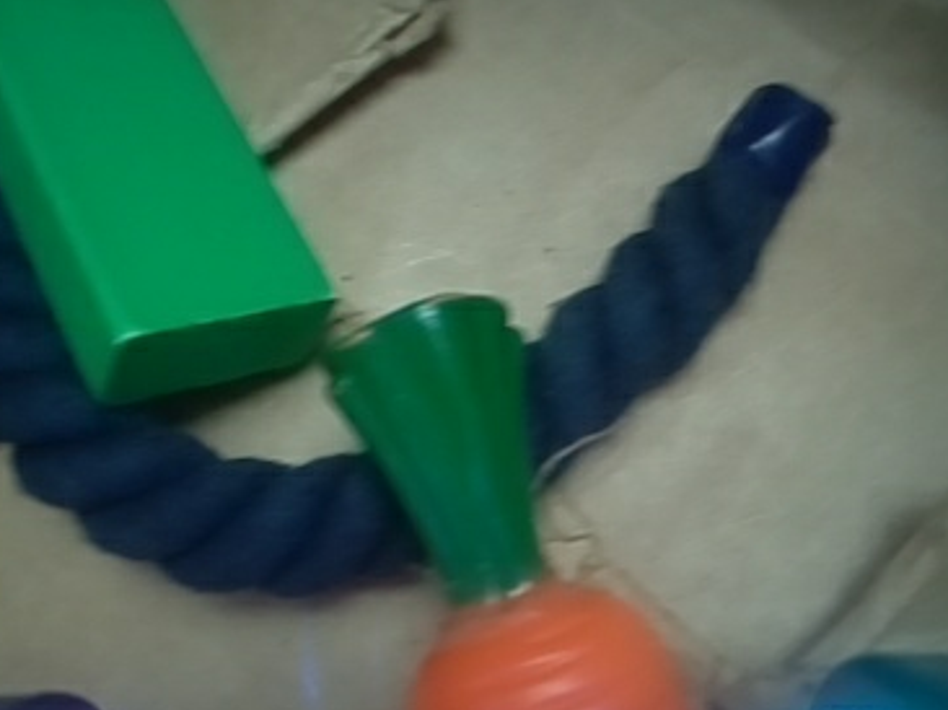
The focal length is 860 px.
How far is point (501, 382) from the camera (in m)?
0.09
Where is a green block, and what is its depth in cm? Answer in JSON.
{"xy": [185, 281], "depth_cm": 9.5}
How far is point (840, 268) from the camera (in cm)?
11.2
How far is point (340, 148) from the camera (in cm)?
12.5
